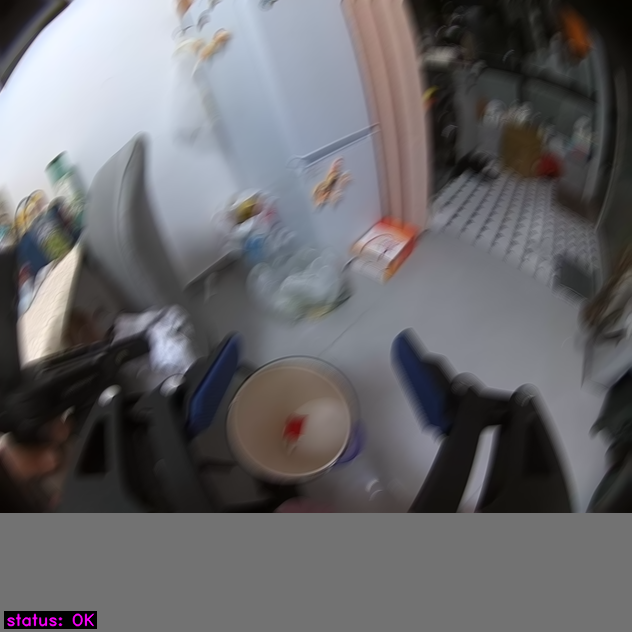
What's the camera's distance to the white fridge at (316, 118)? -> 69.4 cm.
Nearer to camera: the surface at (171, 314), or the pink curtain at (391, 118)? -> The surface at (171, 314).
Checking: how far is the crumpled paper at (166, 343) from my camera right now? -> 16.0 cm.
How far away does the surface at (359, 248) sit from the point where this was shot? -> 107.8 cm.
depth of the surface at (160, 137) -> 80.1 cm.
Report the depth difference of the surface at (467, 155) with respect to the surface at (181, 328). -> 151.0 cm.
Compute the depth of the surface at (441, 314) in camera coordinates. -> 86.2 cm.
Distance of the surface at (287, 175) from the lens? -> 82.3 cm.
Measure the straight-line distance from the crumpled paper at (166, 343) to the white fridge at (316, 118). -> 78.6 cm.
